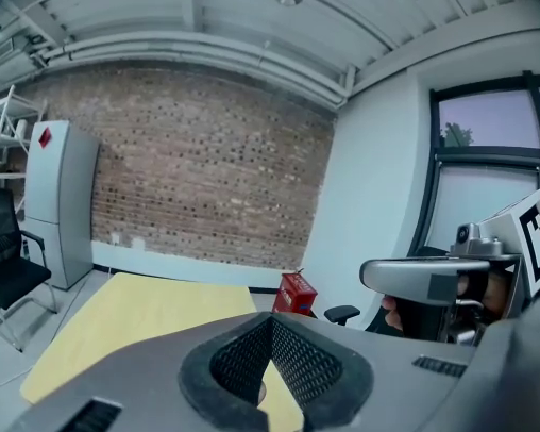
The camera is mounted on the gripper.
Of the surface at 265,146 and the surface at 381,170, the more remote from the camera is the surface at 265,146.
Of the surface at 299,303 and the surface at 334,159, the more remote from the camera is the surface at 334,159.
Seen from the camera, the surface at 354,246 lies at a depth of 132 cm.
